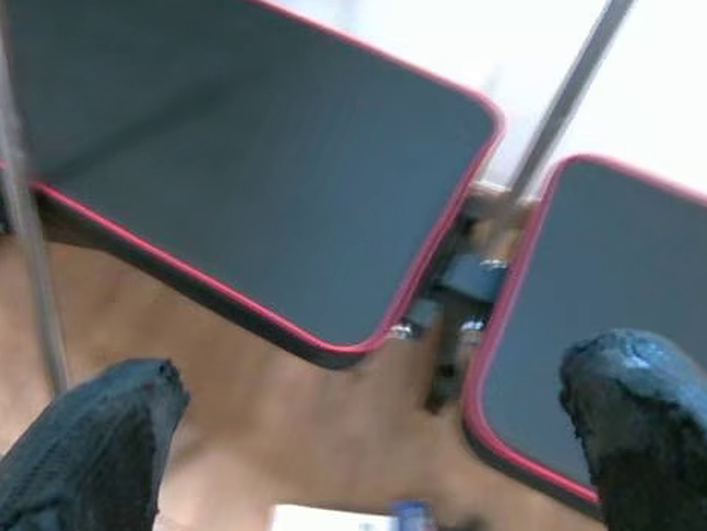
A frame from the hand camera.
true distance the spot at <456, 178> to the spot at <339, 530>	48.6 cm
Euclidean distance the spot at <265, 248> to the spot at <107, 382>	30.9 cm
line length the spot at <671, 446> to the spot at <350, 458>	76.3 cm
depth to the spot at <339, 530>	74.1 cm
